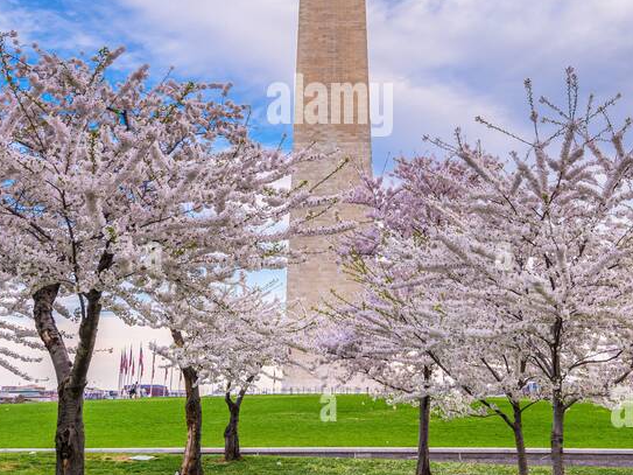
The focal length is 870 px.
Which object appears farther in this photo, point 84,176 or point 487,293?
point 487,293

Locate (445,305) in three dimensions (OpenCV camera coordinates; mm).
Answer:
(2005, 1026, 13573)

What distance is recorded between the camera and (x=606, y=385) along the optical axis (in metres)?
13.3

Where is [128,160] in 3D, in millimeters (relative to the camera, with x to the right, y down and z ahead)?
(-2122, -881, 9831)

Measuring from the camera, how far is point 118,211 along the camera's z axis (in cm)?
1083

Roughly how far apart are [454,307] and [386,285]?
3.72 meters

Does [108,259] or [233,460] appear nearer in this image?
[108,259]

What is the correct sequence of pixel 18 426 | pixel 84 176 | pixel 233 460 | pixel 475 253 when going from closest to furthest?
1. pixel 84 176
2. pixel 475 253
3. pixel 233 460
4. pixel 18 426

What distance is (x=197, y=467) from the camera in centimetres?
2123

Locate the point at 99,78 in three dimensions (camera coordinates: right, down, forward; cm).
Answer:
(-279, -205, 1110)

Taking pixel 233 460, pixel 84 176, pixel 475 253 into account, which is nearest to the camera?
pixel 84 176

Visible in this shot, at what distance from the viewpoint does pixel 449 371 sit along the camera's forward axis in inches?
552

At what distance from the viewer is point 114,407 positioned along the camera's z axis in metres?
47.1

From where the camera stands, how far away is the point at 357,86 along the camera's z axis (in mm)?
36607

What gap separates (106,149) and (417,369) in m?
11.4

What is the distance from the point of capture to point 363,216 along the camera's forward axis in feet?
112

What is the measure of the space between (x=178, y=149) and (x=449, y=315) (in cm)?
473

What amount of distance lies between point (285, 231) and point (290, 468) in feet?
45.2

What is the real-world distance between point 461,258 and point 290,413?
2979 cm

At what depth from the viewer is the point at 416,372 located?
68.3ft

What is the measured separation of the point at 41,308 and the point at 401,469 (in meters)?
14.4

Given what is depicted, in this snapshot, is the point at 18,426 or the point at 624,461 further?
the point at 18,426

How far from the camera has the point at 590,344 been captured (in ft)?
42.3
